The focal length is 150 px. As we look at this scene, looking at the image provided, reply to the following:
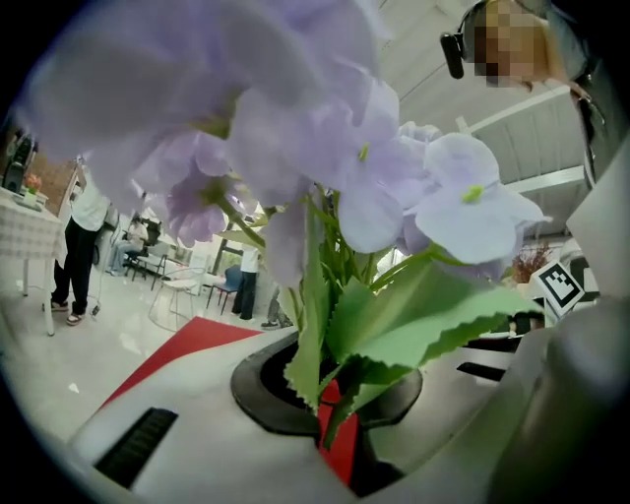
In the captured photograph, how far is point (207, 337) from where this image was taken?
31.2cm

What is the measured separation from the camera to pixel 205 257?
251.6 centimetres

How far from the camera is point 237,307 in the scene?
232.1 cm

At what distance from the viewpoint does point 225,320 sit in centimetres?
206.8

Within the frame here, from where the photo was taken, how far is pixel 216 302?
2.409 metres

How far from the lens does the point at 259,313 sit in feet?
8.778

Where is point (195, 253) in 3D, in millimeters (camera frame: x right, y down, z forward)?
(-2404, 52, 2498)

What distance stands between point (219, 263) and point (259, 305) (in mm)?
1443

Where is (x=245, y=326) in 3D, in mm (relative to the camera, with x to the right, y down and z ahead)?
(-1120, 1202, 2094)

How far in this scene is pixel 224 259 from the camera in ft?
10.358

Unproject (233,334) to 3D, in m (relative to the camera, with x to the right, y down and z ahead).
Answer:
(-0.250, 0.254, 0.386)

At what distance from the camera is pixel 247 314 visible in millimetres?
2278

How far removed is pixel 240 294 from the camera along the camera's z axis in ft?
7.828
